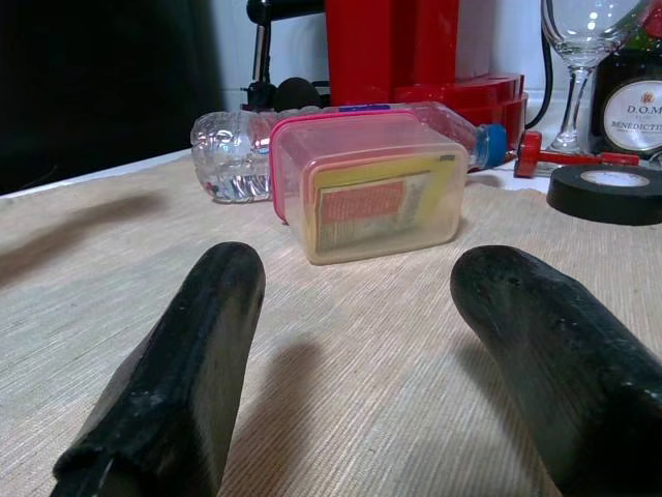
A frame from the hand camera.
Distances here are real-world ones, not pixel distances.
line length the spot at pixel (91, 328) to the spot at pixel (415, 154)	15.1 cm
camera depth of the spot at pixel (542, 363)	7.0 cm
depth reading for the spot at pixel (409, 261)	19.9 cm
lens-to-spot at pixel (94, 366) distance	13.7 cm
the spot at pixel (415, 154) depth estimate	19.1 cm
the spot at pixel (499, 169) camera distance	33.8 cm
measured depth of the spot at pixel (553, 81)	39.1 cm
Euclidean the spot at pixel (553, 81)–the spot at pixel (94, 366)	43.0 cm
